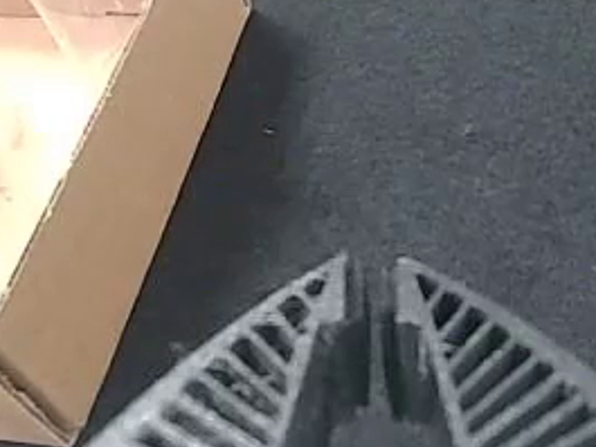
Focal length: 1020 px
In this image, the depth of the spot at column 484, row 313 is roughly 4.6 inches.
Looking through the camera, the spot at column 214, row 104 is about 12.3 inches away.
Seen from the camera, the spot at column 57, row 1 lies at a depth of 11.4 inches.
